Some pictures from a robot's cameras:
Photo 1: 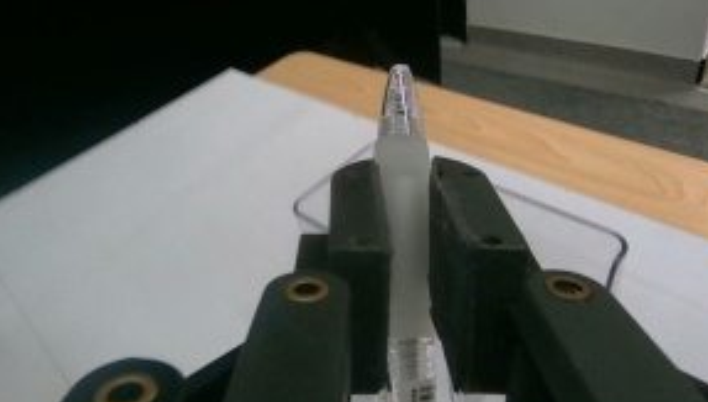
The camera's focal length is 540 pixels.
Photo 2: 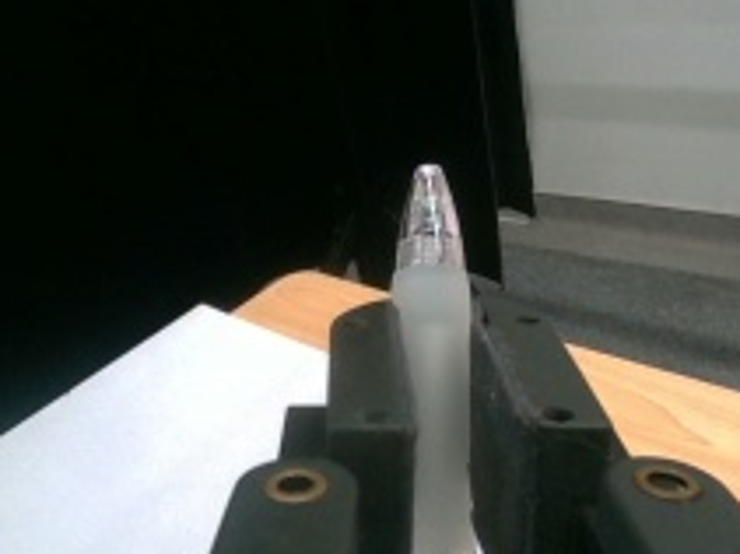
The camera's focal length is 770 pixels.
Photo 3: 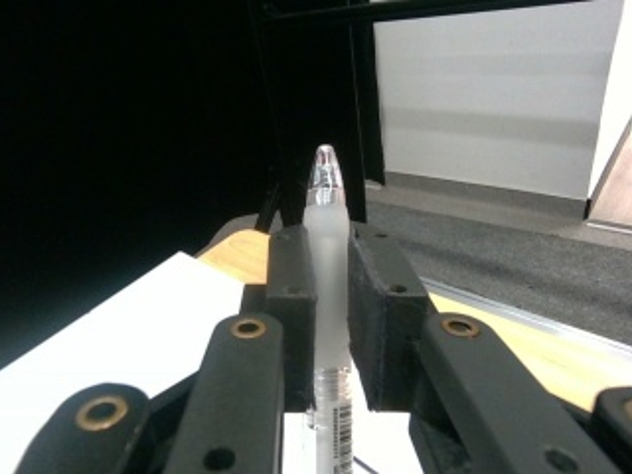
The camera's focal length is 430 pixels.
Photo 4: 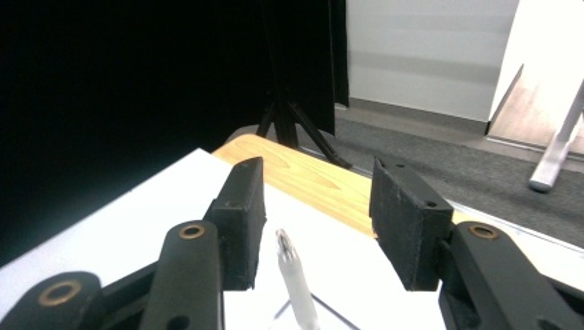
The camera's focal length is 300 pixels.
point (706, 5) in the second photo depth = 1.45 m
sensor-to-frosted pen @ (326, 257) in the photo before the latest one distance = 0.10 m
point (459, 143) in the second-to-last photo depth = 1.59 m
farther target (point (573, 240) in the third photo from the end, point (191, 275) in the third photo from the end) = point (573, 240) in the third photo from the end
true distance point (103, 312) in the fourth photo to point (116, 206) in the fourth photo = 0.41 m
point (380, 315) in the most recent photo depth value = 0.24 m
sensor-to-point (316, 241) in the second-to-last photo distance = 0.10 m
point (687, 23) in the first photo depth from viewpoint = 1.41 m
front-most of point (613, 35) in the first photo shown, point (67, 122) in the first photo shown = point (67, 122) in the first photo shown
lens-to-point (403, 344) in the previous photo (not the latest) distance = 0.08 m
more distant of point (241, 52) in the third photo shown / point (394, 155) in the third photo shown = point (394, 155) in the third photo shown
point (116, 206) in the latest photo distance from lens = 0.41 m
